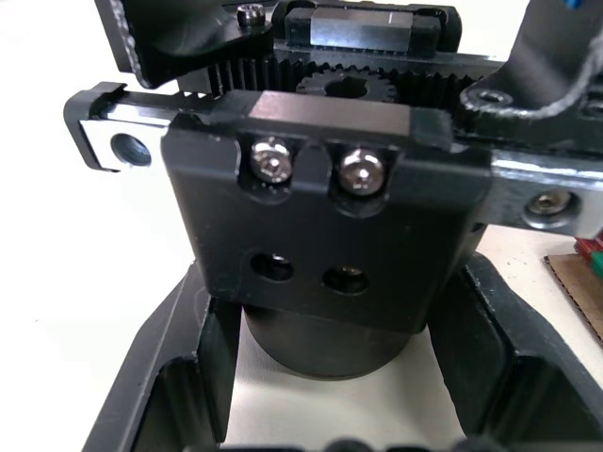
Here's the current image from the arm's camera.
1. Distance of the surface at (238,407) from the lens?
8.4 centimeters, roughly.
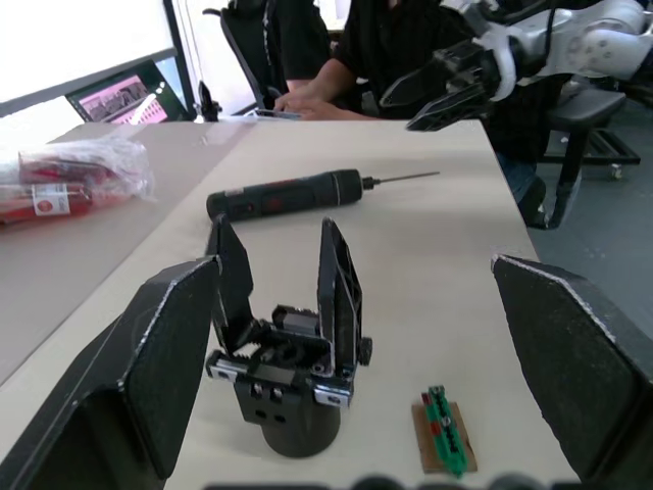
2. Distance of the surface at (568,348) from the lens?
7.1 centimeters, roughly.
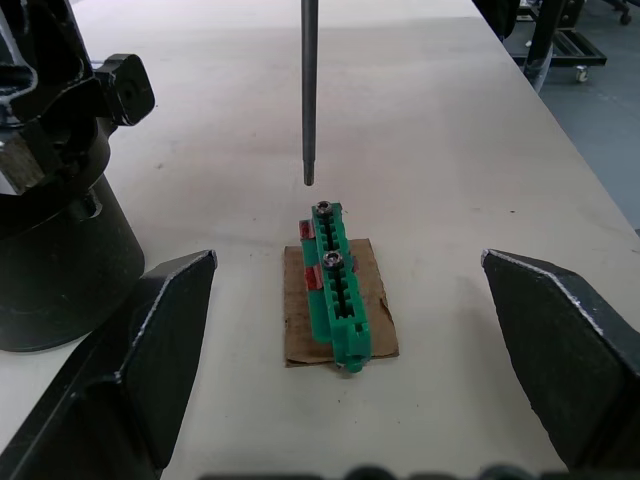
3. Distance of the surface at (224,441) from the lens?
8.1 centimeters, roughly.
